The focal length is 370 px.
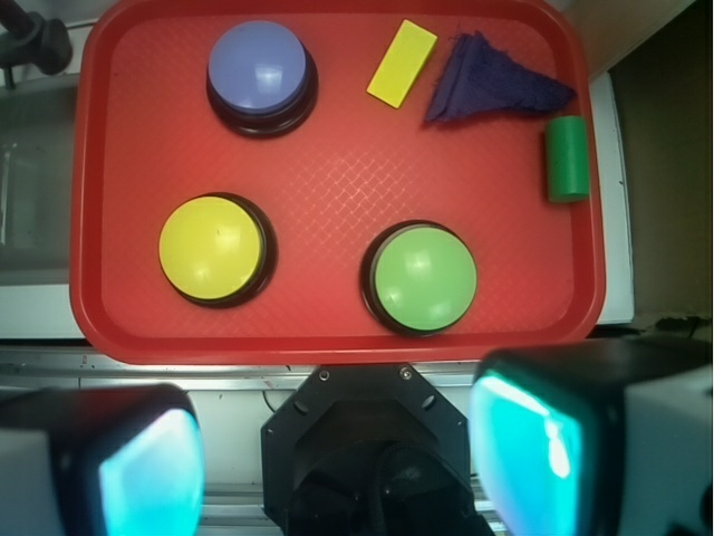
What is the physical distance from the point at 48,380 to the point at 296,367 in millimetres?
200

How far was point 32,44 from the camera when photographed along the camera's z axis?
0.242m

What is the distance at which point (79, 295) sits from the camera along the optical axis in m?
0.263

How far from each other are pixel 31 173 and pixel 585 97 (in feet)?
1.516

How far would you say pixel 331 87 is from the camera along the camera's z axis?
290 mm

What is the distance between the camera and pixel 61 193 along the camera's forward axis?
0.281m

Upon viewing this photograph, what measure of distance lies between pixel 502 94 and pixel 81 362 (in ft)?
1.287

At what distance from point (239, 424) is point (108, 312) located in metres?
0.133

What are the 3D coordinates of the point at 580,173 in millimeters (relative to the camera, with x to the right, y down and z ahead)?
(183, -76, 269)

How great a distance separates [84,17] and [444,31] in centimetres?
31.5

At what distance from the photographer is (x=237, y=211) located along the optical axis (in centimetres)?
25.2

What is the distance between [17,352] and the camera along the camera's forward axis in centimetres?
27.5

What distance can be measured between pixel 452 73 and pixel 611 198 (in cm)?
17.4

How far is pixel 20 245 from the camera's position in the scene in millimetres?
279

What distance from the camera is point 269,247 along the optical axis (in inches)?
10.47

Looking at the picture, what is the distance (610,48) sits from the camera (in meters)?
0.269

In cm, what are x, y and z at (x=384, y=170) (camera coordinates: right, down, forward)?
(3.5, -8.1, 28.8)

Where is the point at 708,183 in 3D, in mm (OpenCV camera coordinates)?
(260, -63, 229)
